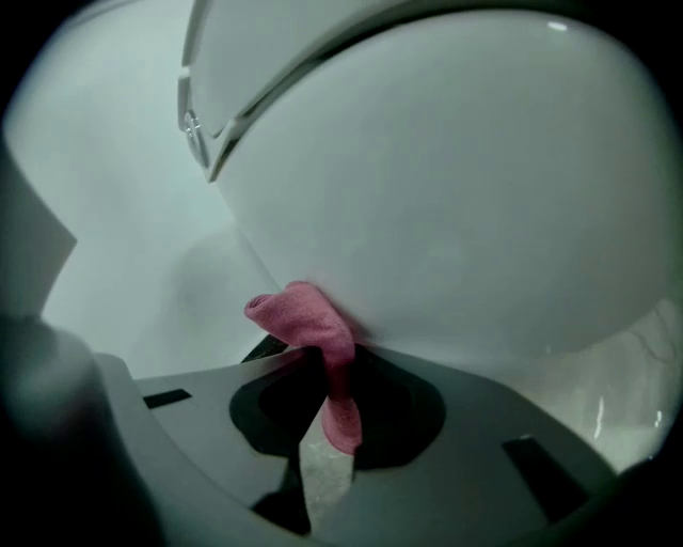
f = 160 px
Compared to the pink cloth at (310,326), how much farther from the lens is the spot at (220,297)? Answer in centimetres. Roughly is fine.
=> 18
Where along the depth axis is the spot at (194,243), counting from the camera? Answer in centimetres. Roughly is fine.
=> 22
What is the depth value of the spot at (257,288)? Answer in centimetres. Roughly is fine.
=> 35
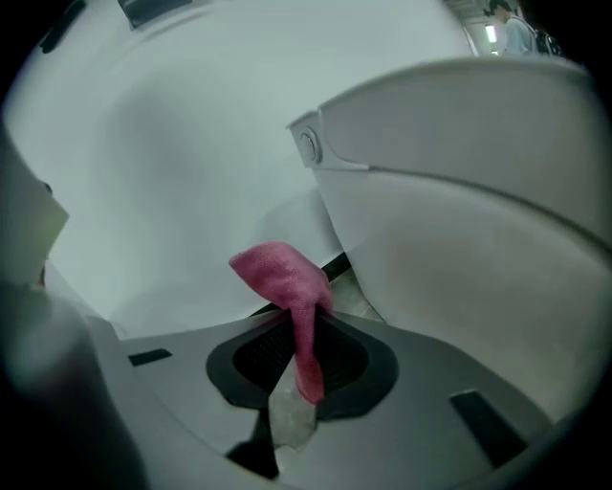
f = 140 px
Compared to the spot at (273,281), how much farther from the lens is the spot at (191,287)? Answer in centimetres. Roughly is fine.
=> 24
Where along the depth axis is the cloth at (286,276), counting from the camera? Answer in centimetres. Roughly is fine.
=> 10
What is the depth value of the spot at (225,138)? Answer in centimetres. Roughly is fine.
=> 24
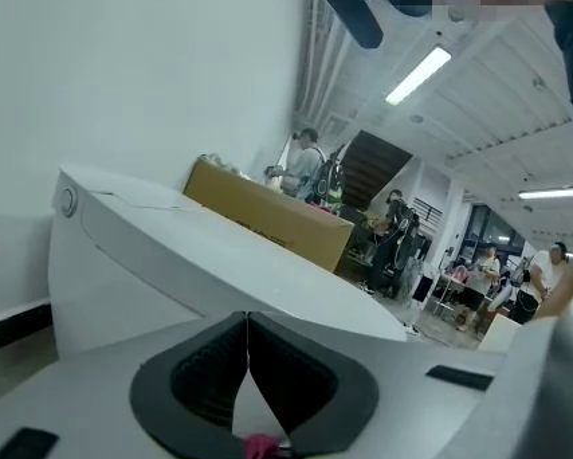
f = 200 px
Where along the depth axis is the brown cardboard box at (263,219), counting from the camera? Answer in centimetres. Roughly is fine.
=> 91
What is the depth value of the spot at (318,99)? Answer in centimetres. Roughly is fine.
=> 296
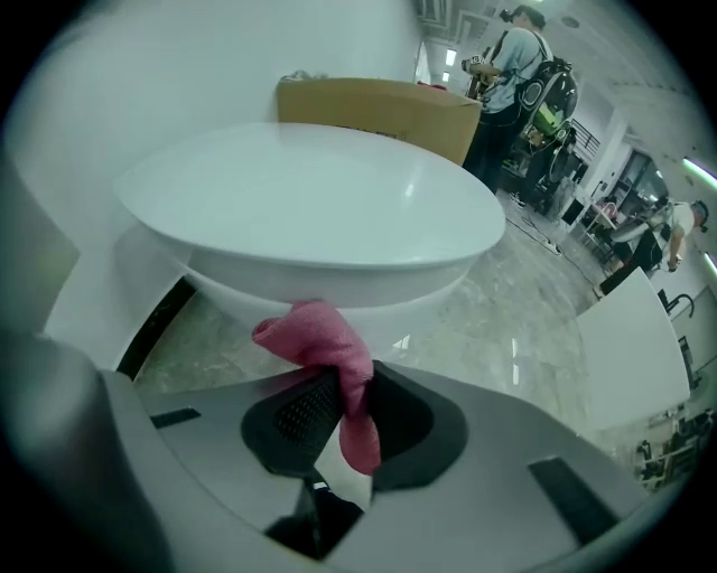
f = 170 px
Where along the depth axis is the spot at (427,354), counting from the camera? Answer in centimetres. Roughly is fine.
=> 52
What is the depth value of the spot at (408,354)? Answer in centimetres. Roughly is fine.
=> 51
